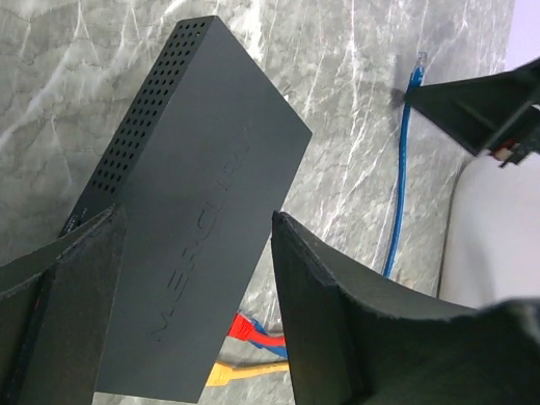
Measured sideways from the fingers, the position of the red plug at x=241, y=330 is 2.3 cm to the right.
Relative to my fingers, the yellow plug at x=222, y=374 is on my right.
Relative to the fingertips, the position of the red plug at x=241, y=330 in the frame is lower.
